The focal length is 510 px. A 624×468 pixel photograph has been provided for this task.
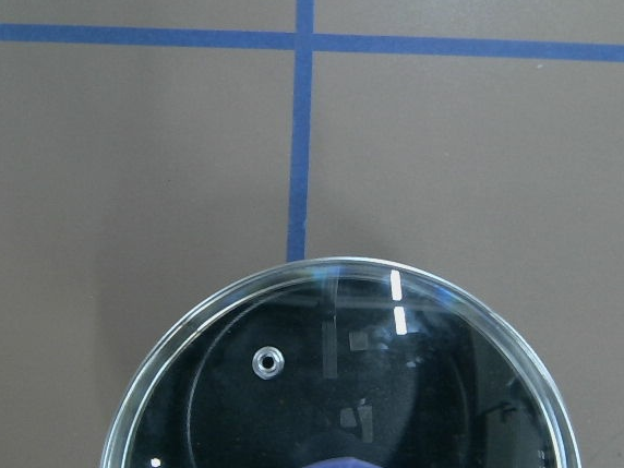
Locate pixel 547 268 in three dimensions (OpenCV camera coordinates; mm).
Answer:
(130, 19, 281)

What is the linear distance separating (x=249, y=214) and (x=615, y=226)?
205mm

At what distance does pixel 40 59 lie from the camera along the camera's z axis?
11.07 inches

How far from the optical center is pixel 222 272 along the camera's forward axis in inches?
10.91

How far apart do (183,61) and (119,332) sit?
153mm

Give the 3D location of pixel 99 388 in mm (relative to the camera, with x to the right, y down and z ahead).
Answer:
(-115, 84, 272)

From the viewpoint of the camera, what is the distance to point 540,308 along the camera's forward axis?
28.0 cm

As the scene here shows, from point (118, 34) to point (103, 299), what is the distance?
14.7 centimetres

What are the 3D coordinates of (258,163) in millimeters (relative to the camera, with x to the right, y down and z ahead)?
(-30, -39, 281)

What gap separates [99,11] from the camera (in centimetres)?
28.3

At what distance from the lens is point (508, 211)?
0.926 feet

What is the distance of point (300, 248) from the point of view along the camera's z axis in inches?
10.97

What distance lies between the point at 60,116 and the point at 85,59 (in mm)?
34

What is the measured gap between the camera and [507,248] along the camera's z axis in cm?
28.1

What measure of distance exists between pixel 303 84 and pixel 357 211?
0.077 metres

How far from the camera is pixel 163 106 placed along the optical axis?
0.923 ft

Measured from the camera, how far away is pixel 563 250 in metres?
0.282

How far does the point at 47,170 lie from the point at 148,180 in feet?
0.183
